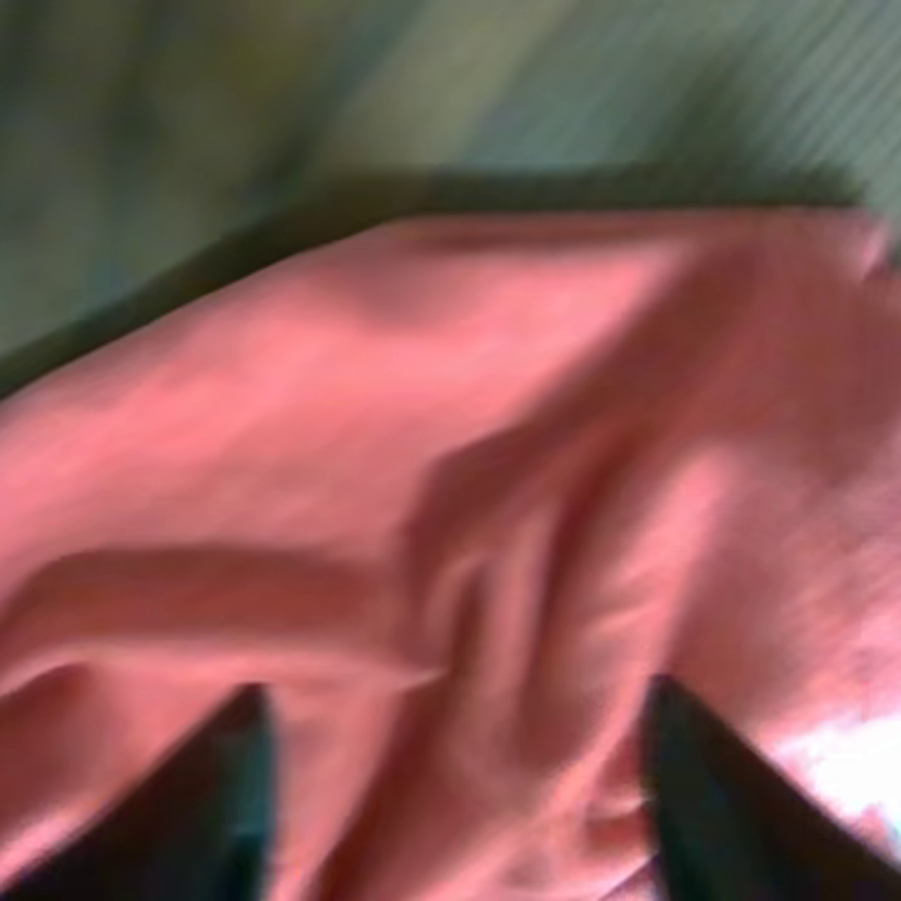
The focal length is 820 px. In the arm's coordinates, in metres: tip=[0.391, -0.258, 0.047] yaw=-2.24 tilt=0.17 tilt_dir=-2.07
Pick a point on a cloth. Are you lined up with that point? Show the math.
Cloth: at (524, 461)
Where the gripper would land: (401, 523)
Offset right in the image ≈ 0.022 m
Offset up in the image ≈ 0.011 m
Image right, in the arm's axes = (cos(yaw), sin(yaw)) = (cos(-2.24), sin(-2.24)) = (-0.620, -0.784)
Image up, in the arm's axes = (-sin(yaw), cos(yaw)) = (0.784, -0.620)
Move = offset right × image right + offset up × image up = 0.022 × (-0.620, -0.784) + 0.011 × (0.784, -0.620) = (-0.005, -0.024) m
Goal = tip + move = (0.391, -0.258) + (-0.005, -0.024) = (0.386, -0.282) m
Length of the move = √((-0.005)² + (-0.024)²) = 0.025 m
Lined up (within 0.02 m)? 0.025 ≥ 0.02, so no
